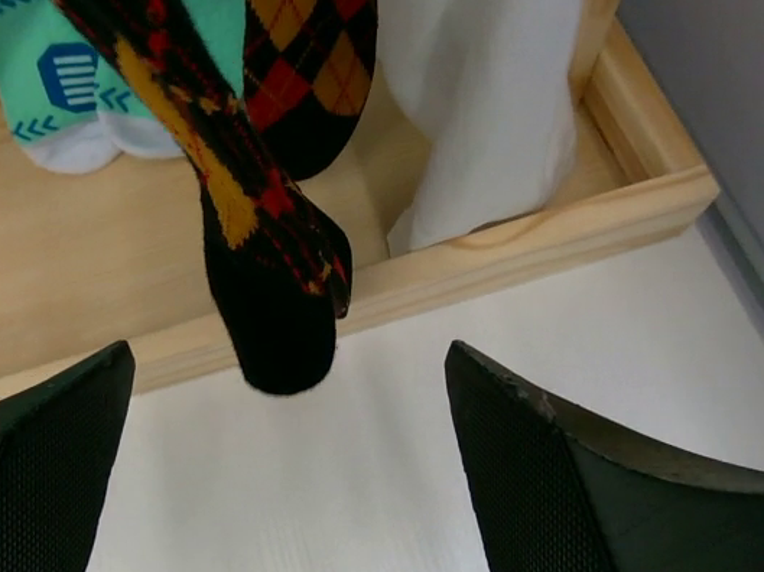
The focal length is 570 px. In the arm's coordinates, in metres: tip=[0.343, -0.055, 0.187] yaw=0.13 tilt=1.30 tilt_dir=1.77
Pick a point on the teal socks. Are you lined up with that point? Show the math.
Teal socks: pixel (85, 70)
Where the gripper would land if lowered vertically: (363, 443)
Error right in the picture: about -0.159 m
Error up in the picture: about 0.223 m
Picture right, in the arm's axes = (cos(yaw), sin(yaw)) = (cos(0.13), sin(0.13)) = (0.992, 0.130)
Picture up, in the arm's axes = (-sin(yaw), cos(yaw)) = (-0.130, 0.992)
Move = error right * picture right + error up * picture up = -0.159 * (0.992, 0.130) + 0.223 * (-0.130, 0.992) = (-0.187, 0.201) m
Target = tip + move = (0.343, -0.055) + (-0.187, 0.201) = (0.156, 0.146) m
Distance to move = sqrt((-0.187)^2 + 0.201^2) = 0.275 m
Lined up (within 0.02 m)? 0.275 >= 0.02, so no
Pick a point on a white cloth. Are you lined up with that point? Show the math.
White cloth: pixel (490, 70)
Where the gripper would land if lowered vertically: (363, 443)
Error right in the picture: about 0.060 m
Error up in the picture: about 0.077 m
Picture right, in the arm's axes = (cos(yaw), sin(yaw)) = (cos(0.13), sin(0.13)) = (0.992, 0.130)
Picture up, in the arm's axes = (-sin(yaw), cos(yaw)) = (-0.130, 0.992)
Move = error right * picture right + error up * picture up = 0.060 * (0.992, 0.130) + 0.077 * (-0.130, 0.992) = (0.050, 0.084) m
Target = tip + move = (0.343, -0.055) + (0.050, 0.084) = (0.393, 0.029) m
Distance to move = sqrt(0.050^2 + 0.084^2) = 0.098 m
Lined up (within 0.02 m)? 0.098 >= 0.02, so no
